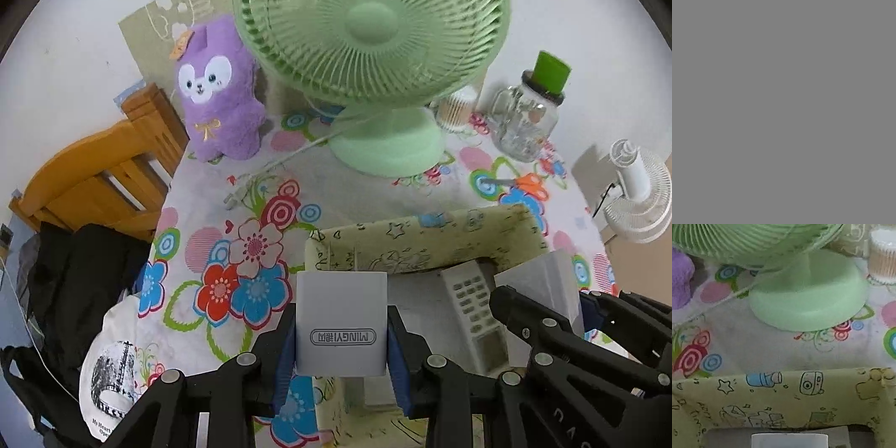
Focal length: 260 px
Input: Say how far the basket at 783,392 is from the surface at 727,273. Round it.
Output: Somewhere around 13 inches.
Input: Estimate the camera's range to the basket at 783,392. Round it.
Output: Roughly 8 inches from the viewpoint.
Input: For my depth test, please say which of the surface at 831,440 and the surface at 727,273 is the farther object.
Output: The farther one is the surface at 727,273.
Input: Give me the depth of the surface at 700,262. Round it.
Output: It's about 19 inches away.
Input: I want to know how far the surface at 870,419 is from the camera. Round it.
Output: Its depth is about 8 inches.
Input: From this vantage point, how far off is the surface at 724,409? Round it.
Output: About 8 inches.
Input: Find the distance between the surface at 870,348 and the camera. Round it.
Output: Around 12 inches.
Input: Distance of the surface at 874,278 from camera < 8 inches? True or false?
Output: False
